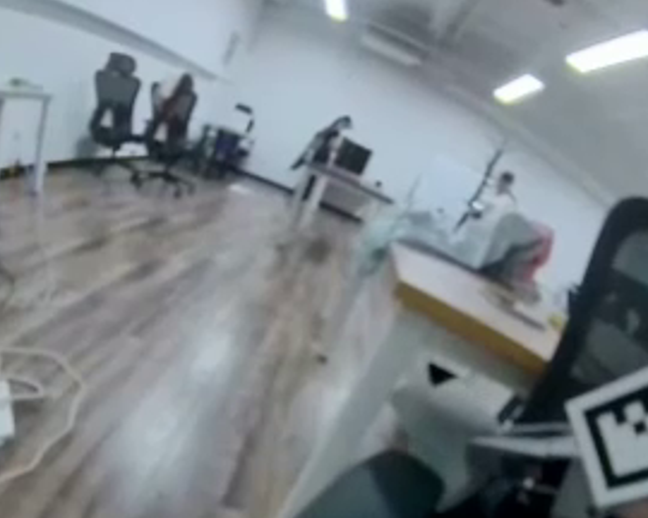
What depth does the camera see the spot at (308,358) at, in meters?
1.66 m.
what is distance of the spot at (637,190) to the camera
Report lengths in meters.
5.04 m.
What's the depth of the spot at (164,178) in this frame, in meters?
3.81 m.
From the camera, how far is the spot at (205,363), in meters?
1.33 m.
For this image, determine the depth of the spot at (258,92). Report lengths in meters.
5.95 m.
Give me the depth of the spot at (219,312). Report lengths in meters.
1.75 m.
